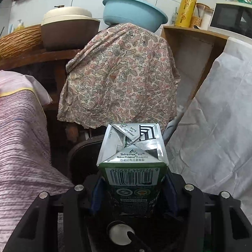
The distance between the lens and the dark trash bin near (80, 149) is 11.2 inches.
Of the two, the white sheet near (237, 127) and the spot at (81, 124), the one nearest the camera is the white sheet near (237, 127).
The green drink carton near (132, 157) sits 3.0 inches from the camera.
The camera's distance to the spot at (111, 178) comes out to 3.2 inches.
